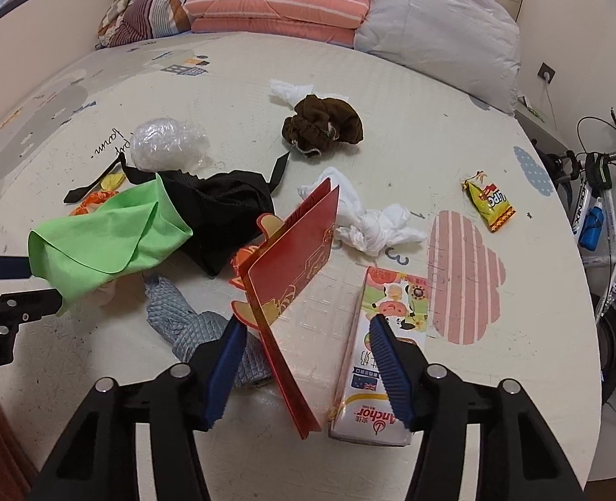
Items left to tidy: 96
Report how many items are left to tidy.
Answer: There are 96 items left to tidy.
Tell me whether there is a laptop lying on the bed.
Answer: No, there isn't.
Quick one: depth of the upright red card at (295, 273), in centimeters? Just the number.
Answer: 18.4
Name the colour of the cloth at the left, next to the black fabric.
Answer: Light green.
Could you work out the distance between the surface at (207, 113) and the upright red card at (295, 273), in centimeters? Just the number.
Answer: 29.4
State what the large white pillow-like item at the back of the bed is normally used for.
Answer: It is normally used for resting your head on while lying down.
